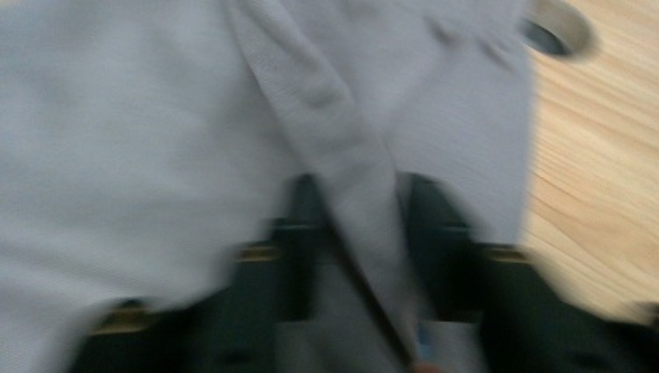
distance camera the spot at (412, 128)
[millimetres] Tell me briefly.
Answer: 123 millimeters, roughly.
How far does the cloth at (350, 156) lie from the point of view of this shot? [millimetres] Tell me briefly.
Answer: It's 109 millimeters away.
Depth reading at the spot at (571, 153)? [millimetres] Tell me briefly.
Answer: I'd estimate 144 millimeters.
Depth to the spot at (45, 30), please. [millimetres] Tell me briefly.
Answer: It's roughly 124 millimeters from the lens.
